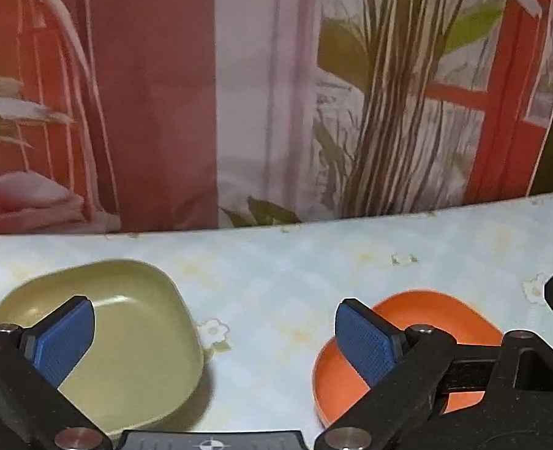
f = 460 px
In this picture, how far from the camera is the point at [25, 422]? Reply in plain English.
From the lens, the point at [25, 422] is about 6.1 cm away.
Could you tell me how far apart the point at [25, 422] and the point at [41, 398] really are? Reply in plain English.
The distance separating the point at [25, 422] and the point at [41, 398] is roughly 0.7 cm.
How far does the camera sit from the point at [512, 27]? Reply in plain English.
The point at [512, 27] sits 38.7 cm from the camera.
Compare the depth of the point at [523, 21] and the point at [41, 398]. Which is farther? Reply in plain English.
Between the point at [523, 21] and the point at [41, 398], the object deeper in the scene is the point at [523, 21].
Estimate depth: the point at [201, 161]. Reply in plain English.
The camera is separated from the point at [201, 161] by 45.3 cm.
